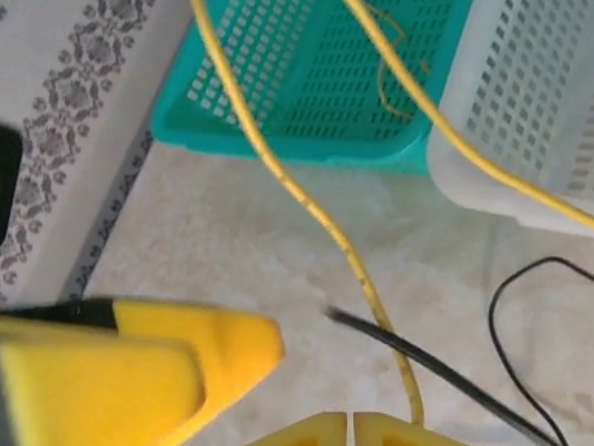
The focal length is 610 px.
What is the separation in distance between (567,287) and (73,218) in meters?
0.55

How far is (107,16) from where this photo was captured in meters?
0.71

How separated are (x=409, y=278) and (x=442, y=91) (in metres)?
0.14

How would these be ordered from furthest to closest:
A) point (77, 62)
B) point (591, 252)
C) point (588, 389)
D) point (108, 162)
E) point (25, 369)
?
point (108, 162) → point (77, 62) → point (591, 252) → point (588, 389) → point (25, 369)

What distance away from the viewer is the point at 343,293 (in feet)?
1.50

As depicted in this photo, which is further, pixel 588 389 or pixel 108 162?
pixel 108 162

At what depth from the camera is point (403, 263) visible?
43.6cm

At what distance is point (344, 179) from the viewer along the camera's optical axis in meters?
0.50

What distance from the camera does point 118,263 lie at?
2.096 ft

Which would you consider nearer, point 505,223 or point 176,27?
point 505,223

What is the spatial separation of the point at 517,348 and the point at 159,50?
1.906 ft

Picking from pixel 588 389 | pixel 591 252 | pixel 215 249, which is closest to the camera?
pixel 588 389

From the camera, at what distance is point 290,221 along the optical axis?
518 millimetres

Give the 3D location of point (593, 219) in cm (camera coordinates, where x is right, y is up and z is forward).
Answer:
(12.8, 0.1, 25.2)

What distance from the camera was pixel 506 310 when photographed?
377 mm

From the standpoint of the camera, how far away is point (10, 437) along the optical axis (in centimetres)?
11.7

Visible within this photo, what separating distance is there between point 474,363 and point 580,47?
0.23 m

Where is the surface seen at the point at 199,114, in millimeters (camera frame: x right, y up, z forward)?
(-82, 92, 520)

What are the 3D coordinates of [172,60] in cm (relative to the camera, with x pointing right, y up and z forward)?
(-15.7, 20.5, 77.9)

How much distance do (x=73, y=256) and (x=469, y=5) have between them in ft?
1.78

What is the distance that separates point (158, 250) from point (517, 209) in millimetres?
404

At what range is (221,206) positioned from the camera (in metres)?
0.58

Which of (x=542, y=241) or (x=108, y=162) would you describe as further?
(x=108, y=162)
